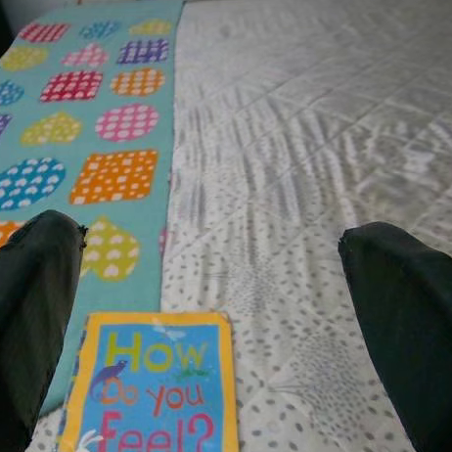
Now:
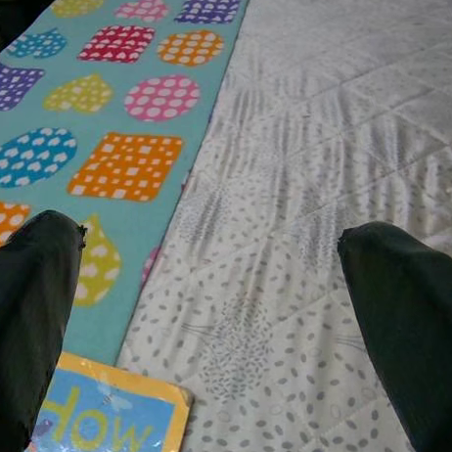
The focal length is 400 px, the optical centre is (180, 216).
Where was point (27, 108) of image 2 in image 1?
[6, 146]
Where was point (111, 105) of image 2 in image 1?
[84, 133]
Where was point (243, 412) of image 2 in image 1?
[268, 318]
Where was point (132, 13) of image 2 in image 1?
[77, 61]
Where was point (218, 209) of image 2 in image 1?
[203, 193]
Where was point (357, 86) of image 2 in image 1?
[279, 94]
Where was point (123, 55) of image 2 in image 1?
[81, 94]
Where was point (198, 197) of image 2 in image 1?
[183, 187]
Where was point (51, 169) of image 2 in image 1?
[48, 190]
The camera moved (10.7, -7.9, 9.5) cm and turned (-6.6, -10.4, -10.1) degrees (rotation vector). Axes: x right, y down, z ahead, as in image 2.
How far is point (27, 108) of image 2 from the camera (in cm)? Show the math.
Same point in image 1: (6, 146)
Lens distortion: small
With the camera's turn undone = (6, 146) rotated by (6.6, 10.4, 10.1) degrees = (101, 80)
Disparity in x = 101 - 27 = 74 px
Pixels from centre = 101 - 180 = -79 px
Depth = (focal length × move right - pixels from centre × move ahead) / disparity = (400 × 10.7 - (-79) × 9.5) / 74 = (4280 - (-750.5)) / 74 = 5030.5 / 74 = 68.0 cm
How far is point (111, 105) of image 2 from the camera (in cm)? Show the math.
Same point in image 1: (84, 133)
Lens distortion: small
With the camera's turn undone = (84, 133) rotated by (6.6, 10.4, 10.1) degrees = (176, 77)
Disparity in x = 176 - 111 = 65 px
Pixels from centre = 176 - 180 = -4 px
Depth = (focal length × move right - pixels from centre × move ahead) / disparity = (400 × 10.7 - (-4) × 9.5) / 65 = (4280 - (-38)) / 65 = 4318 / 65 = 66.4 cm
